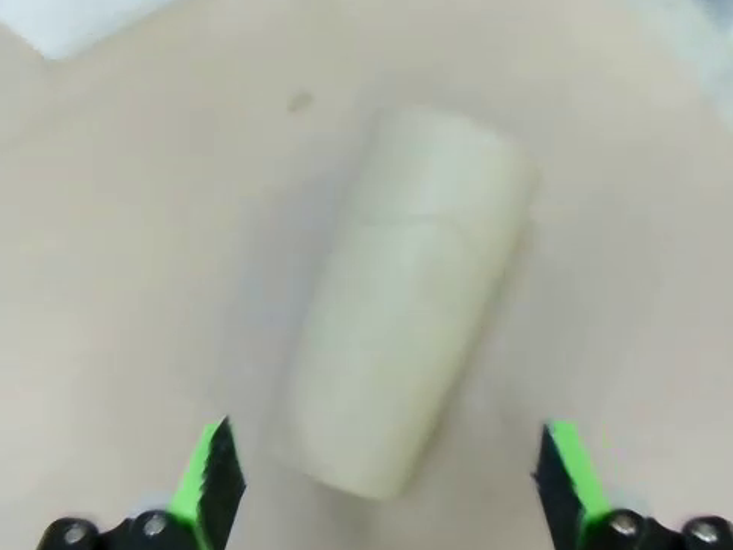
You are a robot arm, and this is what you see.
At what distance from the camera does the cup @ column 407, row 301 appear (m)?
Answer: 0.213 metres.
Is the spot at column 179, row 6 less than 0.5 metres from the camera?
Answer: Yes.
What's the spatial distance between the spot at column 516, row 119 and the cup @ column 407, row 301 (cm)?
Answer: 15.3 centimetres.
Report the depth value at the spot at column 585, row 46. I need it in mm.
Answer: 312 millimetres.
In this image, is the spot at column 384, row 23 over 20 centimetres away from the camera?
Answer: Yes.
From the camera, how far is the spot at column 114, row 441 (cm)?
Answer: 27.9 centimetres.
